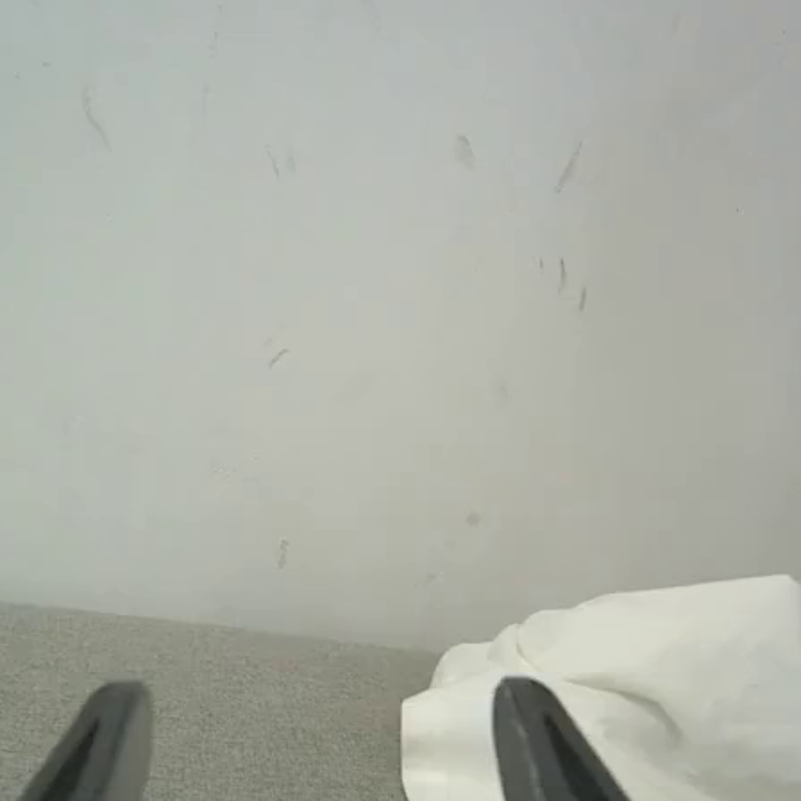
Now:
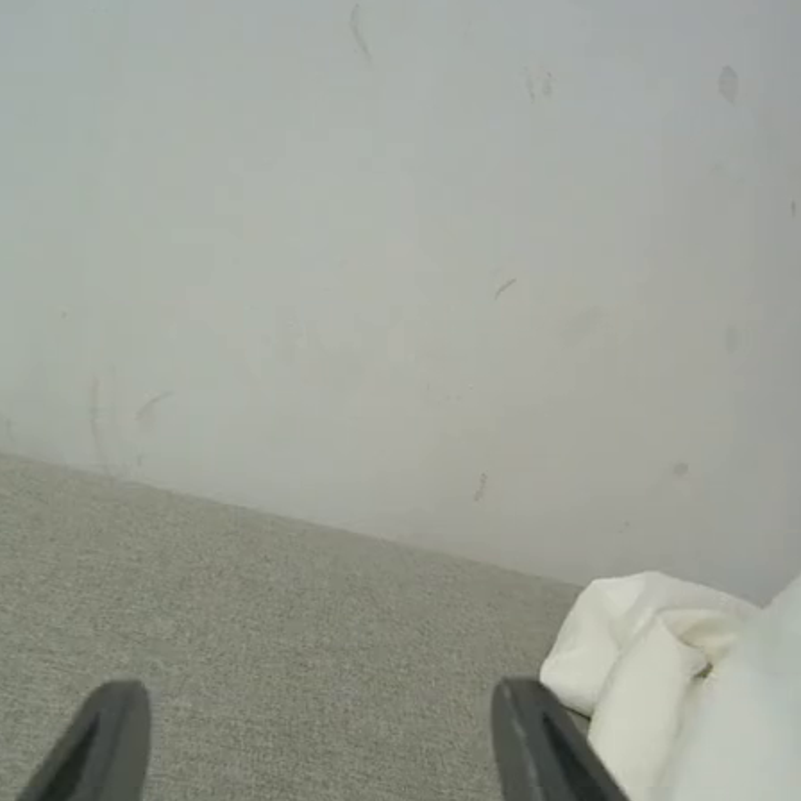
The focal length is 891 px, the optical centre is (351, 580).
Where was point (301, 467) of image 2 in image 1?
[93, 553]
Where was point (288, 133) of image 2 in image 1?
[36, 217]
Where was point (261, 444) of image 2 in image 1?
[47, 533]
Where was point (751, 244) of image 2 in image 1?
[509, 300]
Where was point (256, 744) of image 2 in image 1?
out of view
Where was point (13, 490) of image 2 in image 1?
out of view
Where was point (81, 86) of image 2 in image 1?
out of view
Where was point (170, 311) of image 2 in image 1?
out of view
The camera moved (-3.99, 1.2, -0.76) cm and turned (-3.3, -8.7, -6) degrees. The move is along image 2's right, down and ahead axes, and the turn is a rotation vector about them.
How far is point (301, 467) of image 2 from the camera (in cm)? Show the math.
Same point in image 1: (93, 553)
Lens distortion: small
Corrected for the turn = (93, 553) rotated by (3.3, 8.7, 6) degrees = (240, 484)
Shift in x = 240 − 301 = -61 px
Pixels from centre = 240 − 351 = -111 px
Depth = (focal length × move right − pixels from centre × move ahead) / shift = (891 × (-3.99) − (-111) × (-0.76)) / (-61) = (-3555.09 − 84.36) / (-61) = -3639.45 / (-61) = 59.7 cm
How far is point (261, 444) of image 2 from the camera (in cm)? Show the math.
Same point in image 1: (47, 533)
Lens distortion: small
Corrected for the turn = (47, 533) rotated by (3.3, 8.7, 6) degrees = (199, 460)
Shift in x = 199 − 261 = -62 px
Pixels from centre = 199 − 351 = -152 px
Depth = (focal length × move right − pixels from centre × move ahead) / shift = (891 × (-3.99) − (-152) × (-0.76)) / (-62) = (-3555.09 − 115.52) / (-62) = -3670.61 / (-62) = 59.2 cm
